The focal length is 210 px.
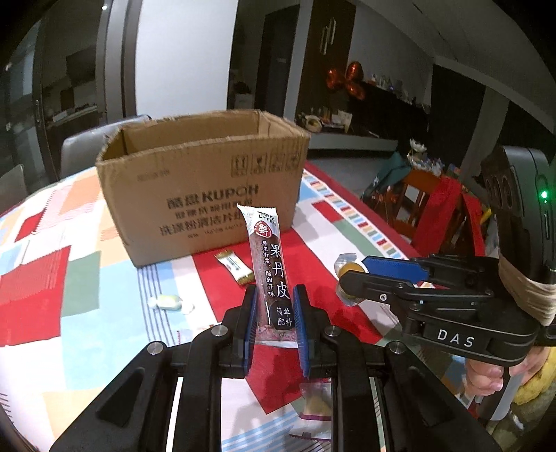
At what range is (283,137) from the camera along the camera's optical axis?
206mm

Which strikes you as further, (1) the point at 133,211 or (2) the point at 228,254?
(2) the point at 228,254

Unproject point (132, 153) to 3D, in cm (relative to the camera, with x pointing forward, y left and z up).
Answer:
(25.5, 21.7, 12.6)

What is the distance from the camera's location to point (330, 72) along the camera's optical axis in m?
1.927

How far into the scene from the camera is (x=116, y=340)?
0.538 ft

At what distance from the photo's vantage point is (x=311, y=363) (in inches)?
2.61

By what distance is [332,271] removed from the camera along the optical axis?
279mm

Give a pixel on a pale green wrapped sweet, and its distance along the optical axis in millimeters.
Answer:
[169, 303], 205 millimeters

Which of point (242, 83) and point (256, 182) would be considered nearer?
point (256, 182)

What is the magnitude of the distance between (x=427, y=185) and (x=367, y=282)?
22.31 inches

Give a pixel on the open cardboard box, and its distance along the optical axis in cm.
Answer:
(202, 184), 20.4 cm

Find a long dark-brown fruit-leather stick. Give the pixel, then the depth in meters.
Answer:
(269, 264), 0.122 meters

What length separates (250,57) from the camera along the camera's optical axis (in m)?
2.567

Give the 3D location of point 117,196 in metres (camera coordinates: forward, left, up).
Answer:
(0.164, 0.154, 0.038)

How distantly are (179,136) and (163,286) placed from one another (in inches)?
8.58

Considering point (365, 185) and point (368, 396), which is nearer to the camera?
point (368, 396)

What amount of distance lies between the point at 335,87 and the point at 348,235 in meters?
2.575

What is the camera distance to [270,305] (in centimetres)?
10.8

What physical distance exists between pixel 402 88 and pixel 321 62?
6.264 ft

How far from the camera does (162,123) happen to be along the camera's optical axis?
0.250 metres
